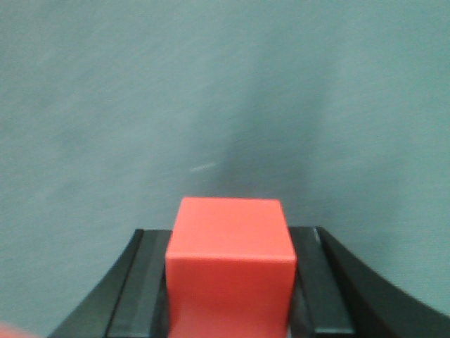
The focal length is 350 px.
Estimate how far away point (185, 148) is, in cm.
25.5
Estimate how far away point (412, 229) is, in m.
0.233
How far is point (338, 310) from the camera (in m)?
0.085
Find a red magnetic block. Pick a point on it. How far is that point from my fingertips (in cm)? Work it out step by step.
Where the fingertips would meet: at (224, 244), depth: about 12.0 cm
Red magnetic block: at (232, 260), depth: about 8.8 cm
Ahead = object depth - fingertip depth = 8.8 - 12.0 = -3.2 cm
Right of the fingertips: about 0.2 cm
Down from the fingertips: about -0.4 cm
Straight-line distance = sqrt(ahead^2 + right^2 + down^2) = sqrt((-3.2)^2 + 0.2^2 + (-0.4)^2) = 3.2 cm
